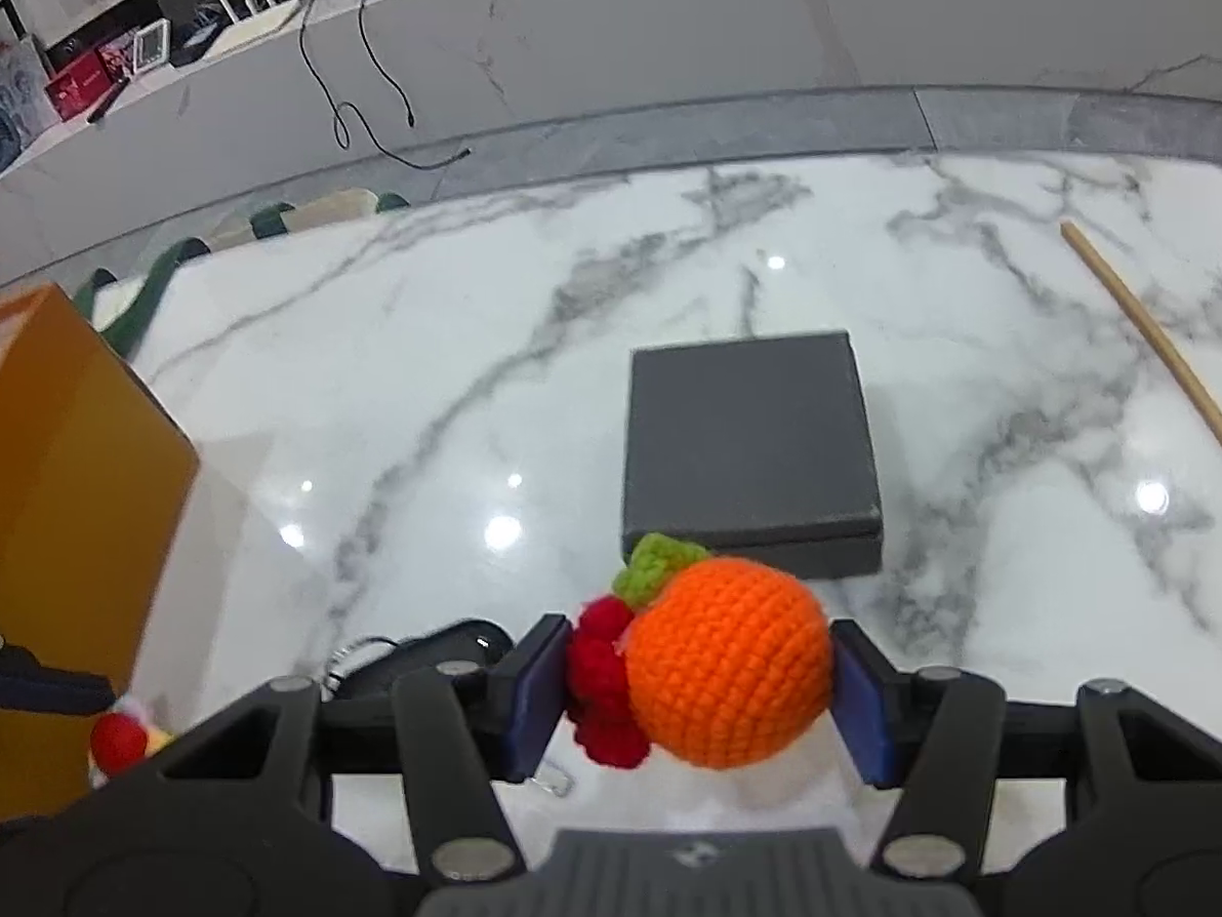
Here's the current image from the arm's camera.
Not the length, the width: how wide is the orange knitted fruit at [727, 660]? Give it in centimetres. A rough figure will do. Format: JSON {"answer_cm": 3}
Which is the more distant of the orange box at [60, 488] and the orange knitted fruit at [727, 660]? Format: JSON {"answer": "orange box"}
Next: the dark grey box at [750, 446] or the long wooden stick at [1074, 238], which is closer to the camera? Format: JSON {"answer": "dark grey box"}
